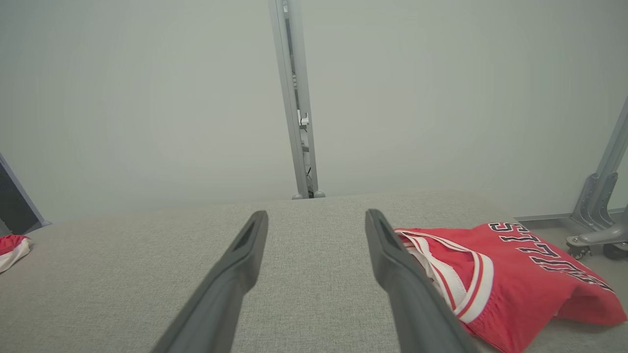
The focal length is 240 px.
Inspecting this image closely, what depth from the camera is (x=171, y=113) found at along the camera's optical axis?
0.72 metres

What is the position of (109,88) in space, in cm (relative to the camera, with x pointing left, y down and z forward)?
(59.5, -26.5, 69.1)

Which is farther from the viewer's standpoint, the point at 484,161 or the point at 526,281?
the point at 484,161

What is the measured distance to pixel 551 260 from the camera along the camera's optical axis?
278 mm

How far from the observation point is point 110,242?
436 millimetres

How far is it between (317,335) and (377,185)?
0.64m

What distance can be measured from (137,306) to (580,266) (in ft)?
1.76

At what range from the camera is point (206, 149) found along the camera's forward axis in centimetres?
77.1

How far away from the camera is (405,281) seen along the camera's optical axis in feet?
0.24

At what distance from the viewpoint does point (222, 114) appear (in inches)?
28.66

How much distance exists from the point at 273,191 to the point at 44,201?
0.83m

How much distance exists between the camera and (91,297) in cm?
31.1

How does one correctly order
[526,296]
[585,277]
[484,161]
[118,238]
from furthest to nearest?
[484,161] → [118,238] → [585,277] → [526,296]

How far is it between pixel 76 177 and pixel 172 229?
2.142 ft

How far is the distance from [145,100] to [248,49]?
0.34 metres

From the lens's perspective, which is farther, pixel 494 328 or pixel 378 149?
pixel 378 149

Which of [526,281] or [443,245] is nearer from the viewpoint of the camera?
[526,281]

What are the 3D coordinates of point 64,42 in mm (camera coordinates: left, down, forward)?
(693, -380, 638)

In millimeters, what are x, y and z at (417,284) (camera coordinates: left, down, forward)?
(-30, 31, 71)

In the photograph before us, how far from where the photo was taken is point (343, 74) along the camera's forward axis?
0.69 meters

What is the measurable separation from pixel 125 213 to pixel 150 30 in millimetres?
613

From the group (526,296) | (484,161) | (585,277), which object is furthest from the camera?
(484,161)

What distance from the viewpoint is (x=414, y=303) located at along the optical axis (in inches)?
2.59
